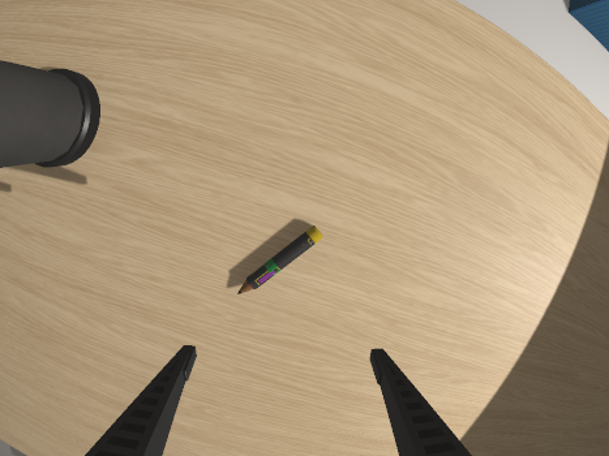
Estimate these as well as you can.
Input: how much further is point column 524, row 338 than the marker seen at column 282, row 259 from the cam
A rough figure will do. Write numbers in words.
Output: five centimetres
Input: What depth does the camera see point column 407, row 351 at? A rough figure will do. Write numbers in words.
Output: thirty-one centimetres
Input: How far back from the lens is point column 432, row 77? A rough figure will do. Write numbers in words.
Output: twenty-five centimetres
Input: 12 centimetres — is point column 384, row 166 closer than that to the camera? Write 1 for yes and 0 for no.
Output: 0
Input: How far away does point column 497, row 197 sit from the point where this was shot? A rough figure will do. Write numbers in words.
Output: twenty-eight centimetres
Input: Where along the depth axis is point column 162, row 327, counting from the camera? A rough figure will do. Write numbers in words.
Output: twenty-nine centimetres
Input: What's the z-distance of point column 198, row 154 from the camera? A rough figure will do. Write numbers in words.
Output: twenty-six centimetres
